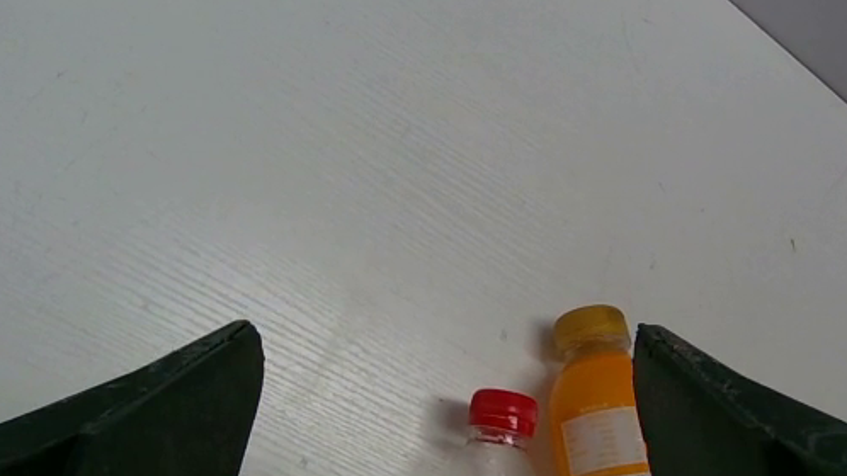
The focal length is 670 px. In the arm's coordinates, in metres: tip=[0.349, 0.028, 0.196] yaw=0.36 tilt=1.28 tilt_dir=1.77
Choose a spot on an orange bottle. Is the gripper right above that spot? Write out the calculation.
Orange bottle: at (599, 451)
Spot straight below the gripper: (271, 422)
Gap right in the picture ≈ 0.142 m
Gap up in the picture ≈ -0.011 m
Picture right, in the arm's axes = (cos(yaw), sin(yaw)) = (cos(0.36), sin(0.36)) = (0.936, 0.352)
Picture up, in the arm's axes = (-sin(yaw), cos(yaw)) = (-0.352, 0.936)
Move = gap right · picture right + gap up · picture up = 0.142 · (0.936, 0.352) + (-0.011) · (-0.352, 0.936) = (0.137, 0.040) m
Target = tip + move = (0.349, 0.028) + (0.137, 0.040) = (0.486, 0.068) m
Length of the move = √(0.137² + 0.040²) = 0.143 m
Lined up (within 0.02 m)? 0.143 ≥ 0.02, so no
